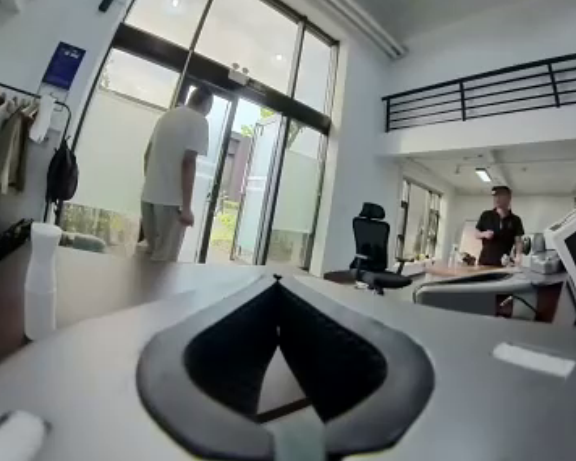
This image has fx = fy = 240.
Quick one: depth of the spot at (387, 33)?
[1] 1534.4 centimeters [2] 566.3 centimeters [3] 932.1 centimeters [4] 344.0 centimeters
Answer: 4
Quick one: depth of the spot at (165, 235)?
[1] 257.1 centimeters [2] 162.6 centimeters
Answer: 2
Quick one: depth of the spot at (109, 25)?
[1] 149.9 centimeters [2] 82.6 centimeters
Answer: 1
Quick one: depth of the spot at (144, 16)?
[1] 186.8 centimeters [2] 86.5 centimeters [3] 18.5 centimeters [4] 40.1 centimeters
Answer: 1
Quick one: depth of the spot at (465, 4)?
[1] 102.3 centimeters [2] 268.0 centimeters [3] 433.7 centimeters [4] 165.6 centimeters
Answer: 2
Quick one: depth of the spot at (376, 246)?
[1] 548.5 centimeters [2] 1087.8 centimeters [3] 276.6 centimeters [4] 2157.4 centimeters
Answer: 3
